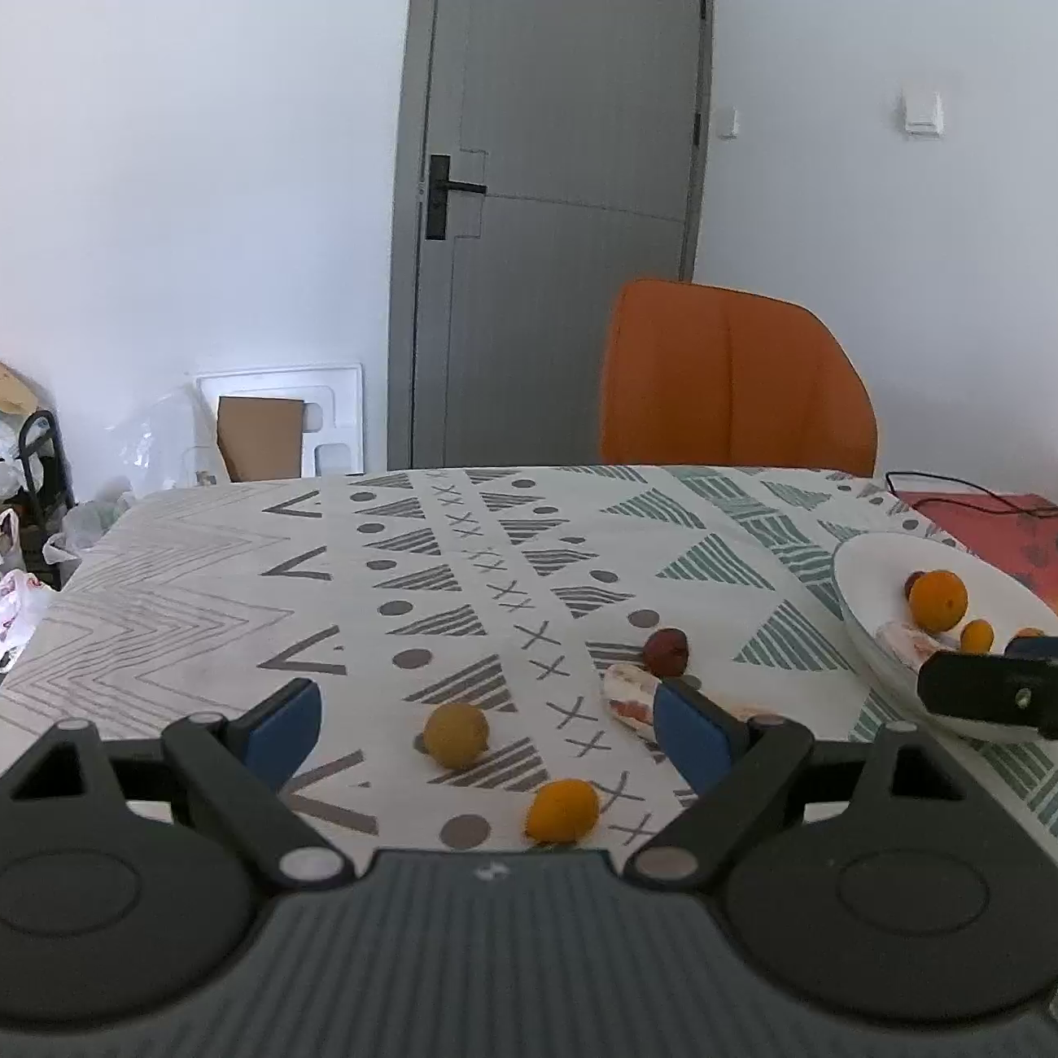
- measured depth of the small orange (mm): 199
- point-to-point distance the yellow-brown fruit seen at (456, 733)–the grey door seen at (546, 229) (mm): 1579
- more distant of the yellow-brown fruit / the orange chair: orange chair
- distance from camera to the grey door (mm): 1491
